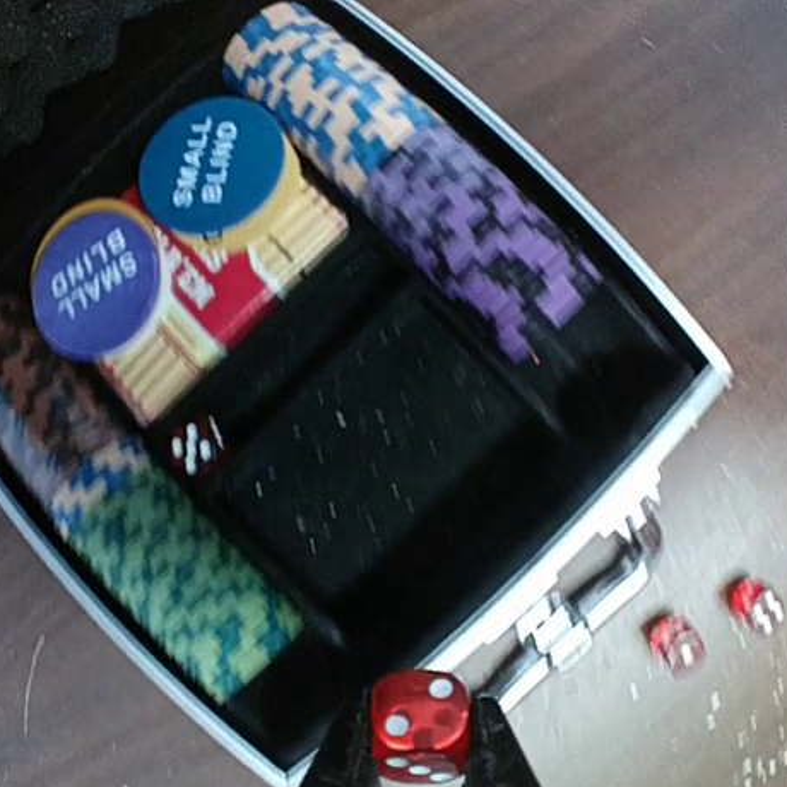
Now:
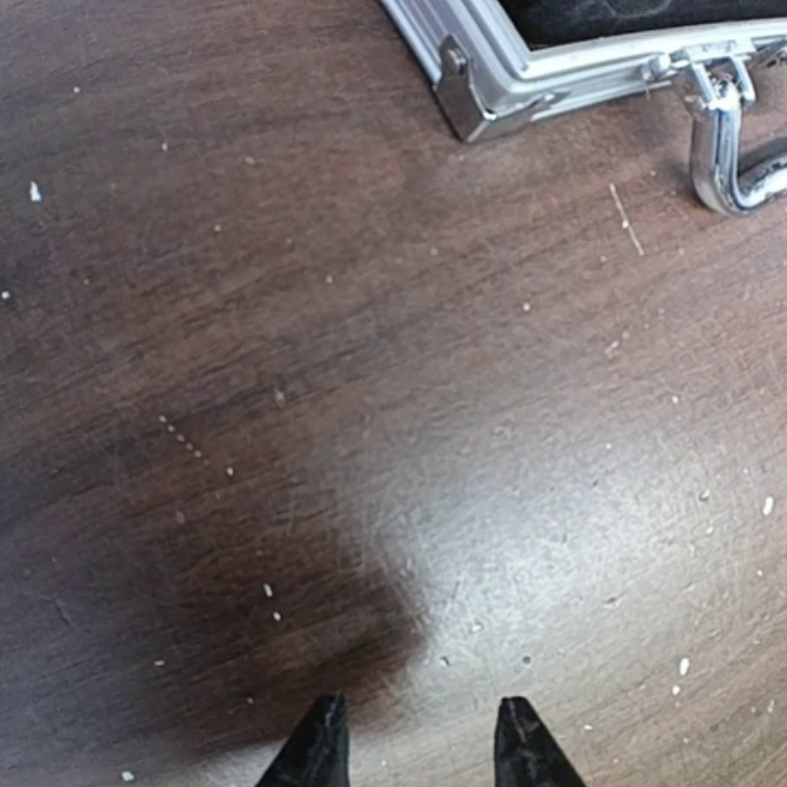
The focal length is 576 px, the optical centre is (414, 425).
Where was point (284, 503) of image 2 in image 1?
out of view
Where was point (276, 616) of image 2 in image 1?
out of view
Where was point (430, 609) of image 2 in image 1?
out of view
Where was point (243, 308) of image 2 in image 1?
out of view
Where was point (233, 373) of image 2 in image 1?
out of view
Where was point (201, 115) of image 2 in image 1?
[175, 754]
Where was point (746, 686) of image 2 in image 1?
out of view
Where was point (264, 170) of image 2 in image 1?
[216, 774]
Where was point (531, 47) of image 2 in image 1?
[285, 770]
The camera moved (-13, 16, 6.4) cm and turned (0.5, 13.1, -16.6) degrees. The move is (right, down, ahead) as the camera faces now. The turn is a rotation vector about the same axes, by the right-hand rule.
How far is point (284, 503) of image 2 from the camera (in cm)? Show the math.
Match in image 1: out of view, so can't triangulate
Estimated depth ≈ 10.9 cm
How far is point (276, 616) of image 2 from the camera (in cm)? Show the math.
Match in image 1: out of view, so can't triangulate
Estimated depth ≈ 10.9 cm
